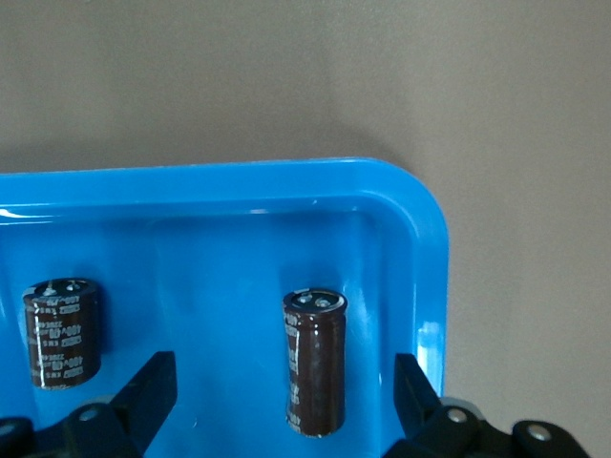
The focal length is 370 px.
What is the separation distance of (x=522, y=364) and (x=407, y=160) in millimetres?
119

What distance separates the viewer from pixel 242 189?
0.465 feet

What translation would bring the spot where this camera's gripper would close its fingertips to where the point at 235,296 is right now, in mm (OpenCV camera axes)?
(-26, -31, 21)

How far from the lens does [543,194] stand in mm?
166

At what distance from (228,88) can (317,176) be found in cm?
6.5

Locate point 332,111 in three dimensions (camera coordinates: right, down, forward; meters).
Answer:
(0.011, -0.054, 0.165)

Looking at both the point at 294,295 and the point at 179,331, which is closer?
the point at 294,295

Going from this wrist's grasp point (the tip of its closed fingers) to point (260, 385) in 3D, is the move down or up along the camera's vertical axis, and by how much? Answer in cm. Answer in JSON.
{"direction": "down", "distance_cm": 1.9}

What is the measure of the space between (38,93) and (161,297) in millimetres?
112

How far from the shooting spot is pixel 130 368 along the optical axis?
199mm

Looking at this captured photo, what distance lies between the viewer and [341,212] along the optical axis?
0.172 m

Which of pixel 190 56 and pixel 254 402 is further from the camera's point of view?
pixel 254 402

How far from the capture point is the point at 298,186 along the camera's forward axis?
14.0 cm

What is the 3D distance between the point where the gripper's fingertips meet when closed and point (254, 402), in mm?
49

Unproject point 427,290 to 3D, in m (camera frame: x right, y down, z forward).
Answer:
(0.047, 0.023, 0.147)

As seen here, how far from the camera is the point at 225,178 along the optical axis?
0.141 meters

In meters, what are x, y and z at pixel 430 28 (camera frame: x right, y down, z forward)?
(0.051, -0.087, 0.155)

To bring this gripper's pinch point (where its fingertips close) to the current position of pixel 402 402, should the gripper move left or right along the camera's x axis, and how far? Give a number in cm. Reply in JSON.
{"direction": "right", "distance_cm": 4.5}

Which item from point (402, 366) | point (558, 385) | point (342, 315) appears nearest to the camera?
point (402, 366)

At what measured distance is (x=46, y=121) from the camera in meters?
0.175

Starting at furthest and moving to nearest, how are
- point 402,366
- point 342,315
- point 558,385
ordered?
point 558,385 → point 342,315 → point 402,366

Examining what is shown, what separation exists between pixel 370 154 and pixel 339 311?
7.2 cm

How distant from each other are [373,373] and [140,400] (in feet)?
0.376

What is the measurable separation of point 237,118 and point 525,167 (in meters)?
0.132

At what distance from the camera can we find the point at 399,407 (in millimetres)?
143

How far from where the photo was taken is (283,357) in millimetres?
192

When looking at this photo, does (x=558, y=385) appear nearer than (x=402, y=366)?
No
